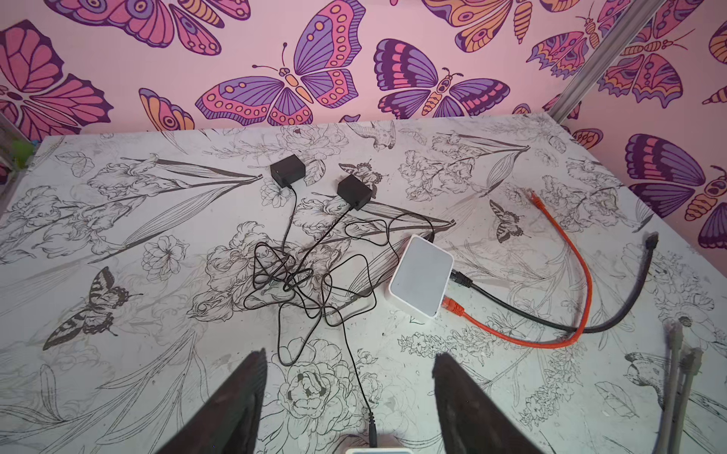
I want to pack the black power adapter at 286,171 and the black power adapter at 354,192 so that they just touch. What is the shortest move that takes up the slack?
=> 6.2 cm.
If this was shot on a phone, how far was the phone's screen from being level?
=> 36°.
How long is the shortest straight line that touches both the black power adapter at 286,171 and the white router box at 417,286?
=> 20.2 cm.
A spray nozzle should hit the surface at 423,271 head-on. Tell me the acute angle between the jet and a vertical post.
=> 1°.
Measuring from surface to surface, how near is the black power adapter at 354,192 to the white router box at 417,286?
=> 9.0 cm.
